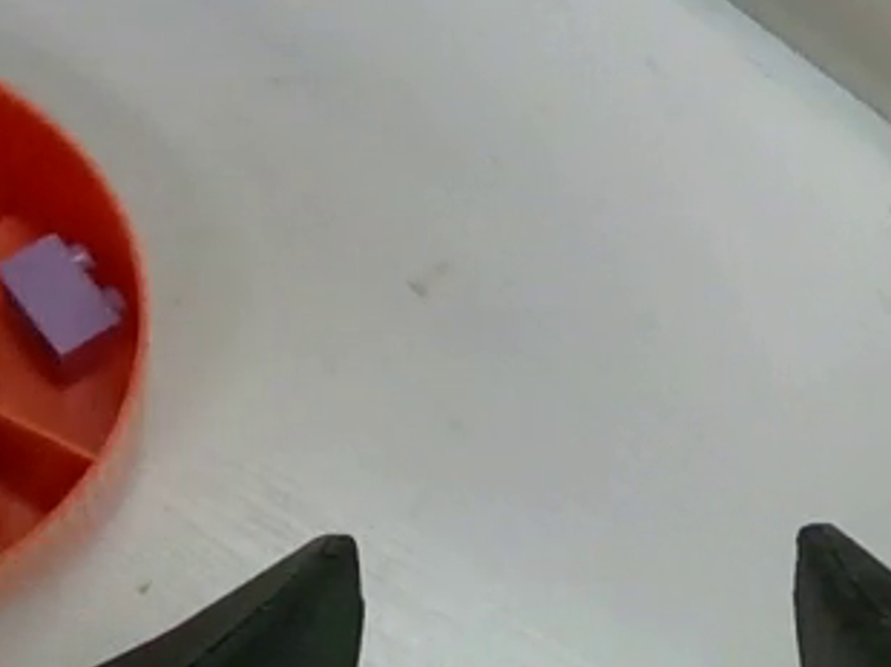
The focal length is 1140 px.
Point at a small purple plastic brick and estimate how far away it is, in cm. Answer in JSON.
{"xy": [47, 283], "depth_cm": 31.5}
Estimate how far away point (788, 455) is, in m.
0.46
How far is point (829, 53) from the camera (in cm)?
52.5
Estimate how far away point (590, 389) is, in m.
0.43
